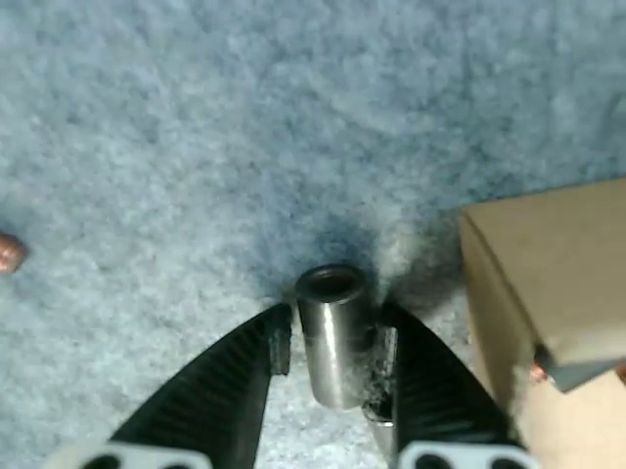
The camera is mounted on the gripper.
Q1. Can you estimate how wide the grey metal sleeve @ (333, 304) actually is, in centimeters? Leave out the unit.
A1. 1.7

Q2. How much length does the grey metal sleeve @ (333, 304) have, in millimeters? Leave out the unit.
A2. 36

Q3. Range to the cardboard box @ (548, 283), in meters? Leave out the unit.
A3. 0.071

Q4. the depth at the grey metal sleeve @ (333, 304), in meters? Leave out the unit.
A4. 0.095

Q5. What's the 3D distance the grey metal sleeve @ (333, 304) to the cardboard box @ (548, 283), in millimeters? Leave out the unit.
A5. 42

